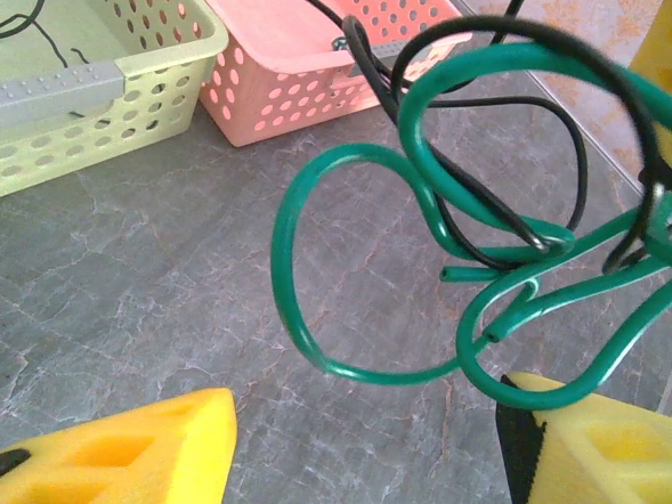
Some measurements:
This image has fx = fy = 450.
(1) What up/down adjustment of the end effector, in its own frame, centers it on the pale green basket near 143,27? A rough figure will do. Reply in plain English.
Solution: The up/down offset of the pale green basket near 143,27 from the tool axis, in the tool frame, is 7 centimeters up.
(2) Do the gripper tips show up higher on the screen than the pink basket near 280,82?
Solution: No.
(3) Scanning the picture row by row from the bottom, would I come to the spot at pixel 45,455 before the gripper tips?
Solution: Yes.
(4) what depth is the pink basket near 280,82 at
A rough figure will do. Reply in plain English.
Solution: The pink basket near 280,82 lies at roughly 26 centimeters from the camera.
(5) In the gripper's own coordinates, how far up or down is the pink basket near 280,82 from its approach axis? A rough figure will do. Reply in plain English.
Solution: The up/down offset of the pink basket near 280,82 from the tool axis, in the end effector's frame, is 4 centimeters up.
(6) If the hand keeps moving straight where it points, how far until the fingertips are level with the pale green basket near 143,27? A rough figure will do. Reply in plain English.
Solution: Measured along the approach axis, the fingertips are short of the pale green basket near 143,27 by 23 centimeters.
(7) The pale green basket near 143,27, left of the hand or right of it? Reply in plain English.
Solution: In this image, the pale green basket near 143,27 sits on the gripper's left.
